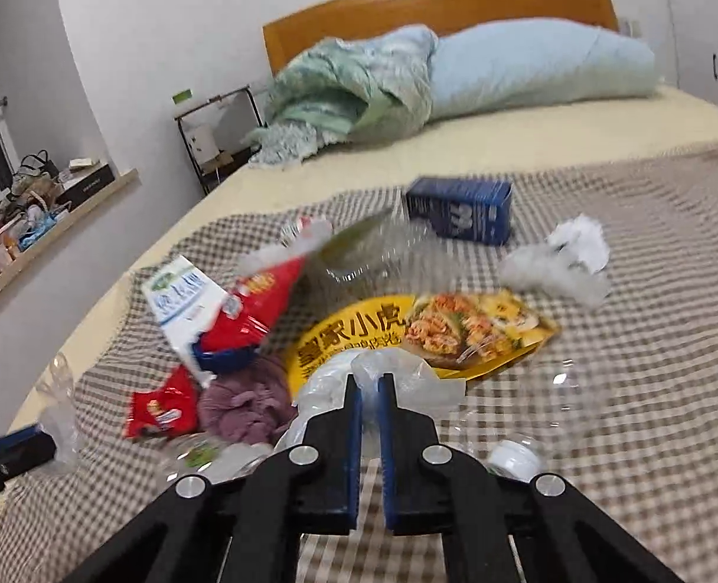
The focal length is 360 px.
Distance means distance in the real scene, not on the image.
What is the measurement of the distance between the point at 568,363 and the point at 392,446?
0.22m

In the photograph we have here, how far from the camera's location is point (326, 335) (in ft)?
0.88

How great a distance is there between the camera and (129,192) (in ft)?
4.44

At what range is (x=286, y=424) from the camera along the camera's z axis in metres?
0.24

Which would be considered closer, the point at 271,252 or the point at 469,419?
the point at 469,419

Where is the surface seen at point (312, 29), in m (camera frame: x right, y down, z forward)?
(-0.238, -1.267, 1.419)

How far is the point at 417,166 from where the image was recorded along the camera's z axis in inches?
27.89

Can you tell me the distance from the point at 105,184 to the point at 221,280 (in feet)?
4.13

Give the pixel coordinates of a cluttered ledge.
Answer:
[19, 232]

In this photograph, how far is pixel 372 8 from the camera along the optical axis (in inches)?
51.91

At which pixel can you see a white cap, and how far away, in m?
(512,456), 0.175 m

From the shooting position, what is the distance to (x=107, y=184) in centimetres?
125.4

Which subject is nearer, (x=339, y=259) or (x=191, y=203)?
(x=339, y=259)

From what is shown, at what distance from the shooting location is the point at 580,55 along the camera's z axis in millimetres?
771

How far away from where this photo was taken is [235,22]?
1447mm

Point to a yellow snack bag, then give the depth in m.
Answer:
(421, 338), 0.264 m

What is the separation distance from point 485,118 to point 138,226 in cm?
145.8

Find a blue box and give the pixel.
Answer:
(459, 217)

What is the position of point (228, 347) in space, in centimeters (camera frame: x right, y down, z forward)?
(-9.4, 4.0, 24.7)

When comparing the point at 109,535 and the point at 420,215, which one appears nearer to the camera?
the point at 109,535

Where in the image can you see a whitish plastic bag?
[427, 385]

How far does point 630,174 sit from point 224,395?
63.3cm

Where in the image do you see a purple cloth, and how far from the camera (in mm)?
[247,409], 237 mm
